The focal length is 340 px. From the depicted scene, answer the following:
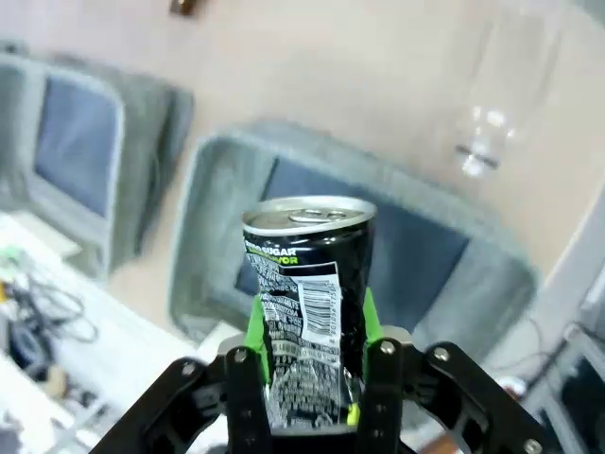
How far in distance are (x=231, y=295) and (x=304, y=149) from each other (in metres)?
0.211

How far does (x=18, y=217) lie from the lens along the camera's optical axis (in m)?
0.357

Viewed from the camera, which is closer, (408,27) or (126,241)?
(408,27)

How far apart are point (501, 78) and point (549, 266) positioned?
206mm

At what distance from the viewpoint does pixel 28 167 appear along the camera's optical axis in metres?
0.403

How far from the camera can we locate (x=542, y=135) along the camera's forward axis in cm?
27.8

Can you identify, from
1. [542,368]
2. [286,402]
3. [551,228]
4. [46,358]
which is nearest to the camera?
[286,402]

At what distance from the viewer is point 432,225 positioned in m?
0.319

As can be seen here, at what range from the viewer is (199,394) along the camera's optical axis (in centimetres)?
9.7

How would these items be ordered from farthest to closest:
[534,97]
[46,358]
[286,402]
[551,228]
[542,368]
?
[542,368] > [46,358] > [551,228] > [534,97] > [286,402]

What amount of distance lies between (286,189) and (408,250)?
0.135 m

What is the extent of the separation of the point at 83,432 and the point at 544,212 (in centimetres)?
107.3

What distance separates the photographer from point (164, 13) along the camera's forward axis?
1.036ft

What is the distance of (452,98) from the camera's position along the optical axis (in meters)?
0.289

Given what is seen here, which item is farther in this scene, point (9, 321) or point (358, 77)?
point (9, 321)

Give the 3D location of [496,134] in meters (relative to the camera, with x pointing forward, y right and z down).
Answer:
(0.289, 0.189, -0.096)

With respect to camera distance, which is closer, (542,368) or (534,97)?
(534,97)

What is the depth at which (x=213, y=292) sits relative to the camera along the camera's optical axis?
0.374 m

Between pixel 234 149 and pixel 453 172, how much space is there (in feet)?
0.674

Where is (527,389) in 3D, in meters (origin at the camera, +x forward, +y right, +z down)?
(1.251, 1.047, 0.725)

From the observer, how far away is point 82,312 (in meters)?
0.655

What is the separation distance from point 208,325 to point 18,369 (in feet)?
2.772

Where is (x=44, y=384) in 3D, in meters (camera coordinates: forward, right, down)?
(0.741, -0.761, 0.445)
